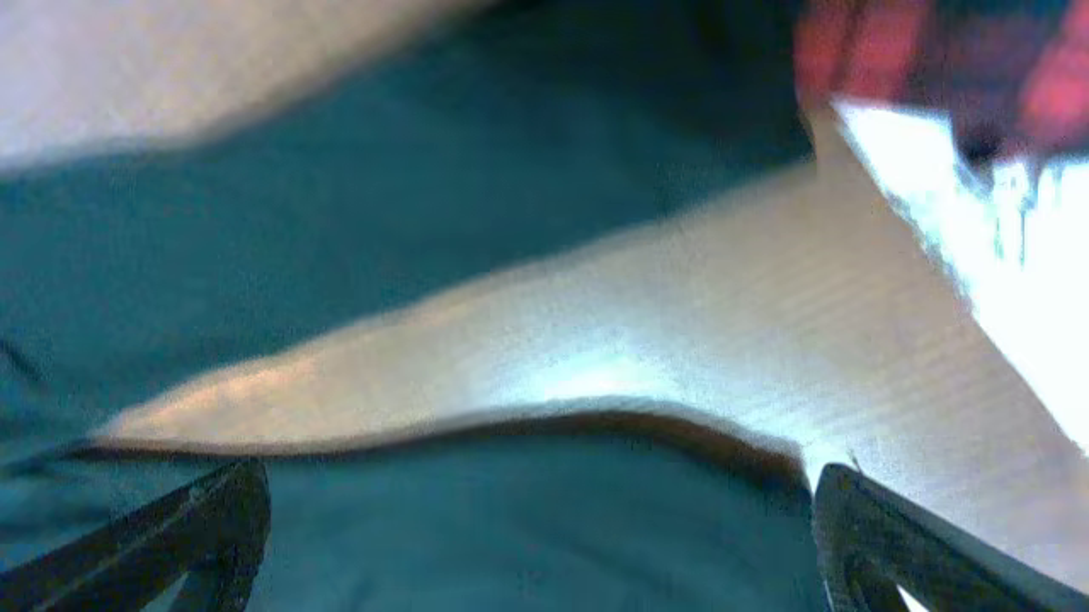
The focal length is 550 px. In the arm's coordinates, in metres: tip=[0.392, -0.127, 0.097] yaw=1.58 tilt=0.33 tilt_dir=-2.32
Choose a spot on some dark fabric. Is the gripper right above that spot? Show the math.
Dark fabric: pixel (980, 58)
Where the gripper would land: (613, 343)
Offset right in the picture ≈ 0.082 m
Offset up in the picture ≈ 0.081 m
Picture right, in the arm's axes = (cos(yaw), sin(yaw)) = (cos(1.58), sin(1.58)) = (-0.009, 1.000)
Picture up, in the arm's axes = (-sin(yaw), cos(yaw)) = (-1.000, -0.009)
Move = offset right × picture right + offset up × picture up = 0.082 × (-0.009, 1.000) + 0.081 × (-1.000, -0.009) = (-0.082, 0.081) m
Goal = tip + move = (0.392, -0.127) + (-0.082, 0.081) = (0.310, -0.046) m
Length of the move = √((-0.082)² + 0.081²) = 0.115 m
Lined up (within 0.02 m)? 0.115 ≥ 0.02, so no
